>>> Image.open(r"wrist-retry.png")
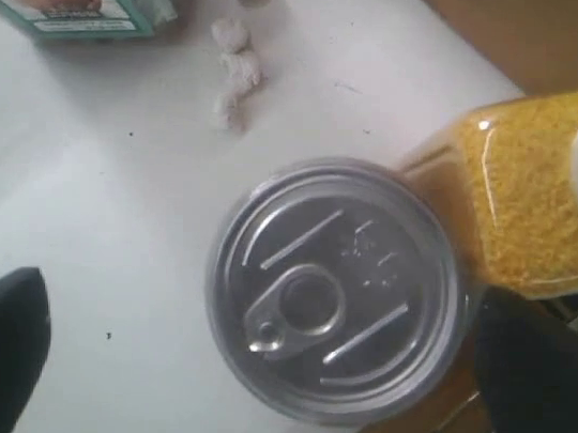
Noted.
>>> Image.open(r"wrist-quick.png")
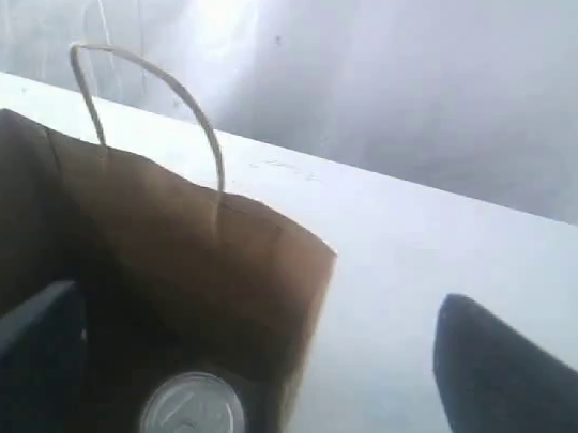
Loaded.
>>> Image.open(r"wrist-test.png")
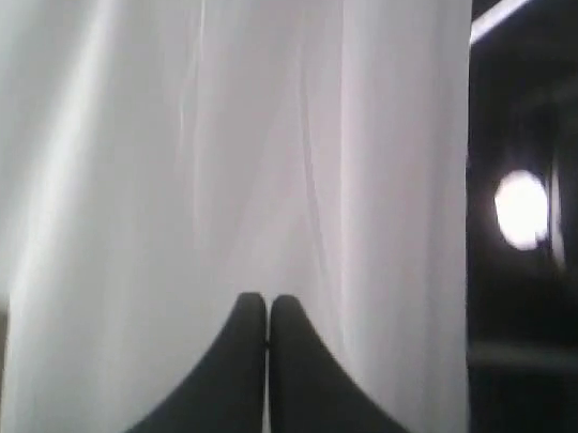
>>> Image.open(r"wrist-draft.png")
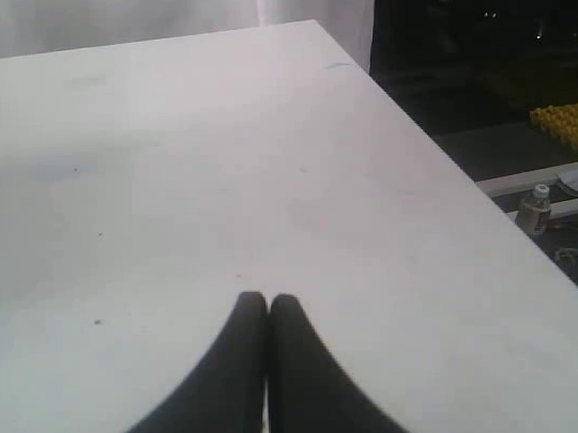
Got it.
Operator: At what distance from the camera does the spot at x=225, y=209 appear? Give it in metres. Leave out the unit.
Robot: 0.399
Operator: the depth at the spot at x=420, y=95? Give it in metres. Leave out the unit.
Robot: 1.949
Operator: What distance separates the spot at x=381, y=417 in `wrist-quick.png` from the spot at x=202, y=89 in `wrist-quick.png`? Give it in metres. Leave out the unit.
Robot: 0.478
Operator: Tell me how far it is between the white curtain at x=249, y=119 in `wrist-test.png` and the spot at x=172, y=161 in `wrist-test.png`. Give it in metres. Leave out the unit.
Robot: 0.105
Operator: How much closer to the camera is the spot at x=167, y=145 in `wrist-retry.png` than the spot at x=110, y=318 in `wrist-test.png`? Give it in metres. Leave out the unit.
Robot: 0.332
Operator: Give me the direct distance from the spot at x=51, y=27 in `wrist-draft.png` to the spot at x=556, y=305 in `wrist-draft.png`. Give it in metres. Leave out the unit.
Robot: 0.688
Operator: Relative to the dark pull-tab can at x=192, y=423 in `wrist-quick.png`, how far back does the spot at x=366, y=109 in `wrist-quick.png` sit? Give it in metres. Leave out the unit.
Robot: 0.248
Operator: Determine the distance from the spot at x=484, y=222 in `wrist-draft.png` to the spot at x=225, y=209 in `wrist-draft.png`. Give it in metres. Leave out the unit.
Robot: 0.185
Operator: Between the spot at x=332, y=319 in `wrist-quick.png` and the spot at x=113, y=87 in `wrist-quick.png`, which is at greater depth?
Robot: spot at x=113, y=87 in `wrist-quick.png`
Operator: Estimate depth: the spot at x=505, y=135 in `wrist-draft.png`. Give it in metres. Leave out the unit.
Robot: 1.725
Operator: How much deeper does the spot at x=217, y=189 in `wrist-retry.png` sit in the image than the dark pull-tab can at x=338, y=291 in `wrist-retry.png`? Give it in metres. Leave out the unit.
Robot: 0.121
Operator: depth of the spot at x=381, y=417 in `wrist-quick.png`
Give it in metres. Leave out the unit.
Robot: 0.514
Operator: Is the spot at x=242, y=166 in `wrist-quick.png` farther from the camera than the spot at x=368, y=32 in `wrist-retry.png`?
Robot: Yes
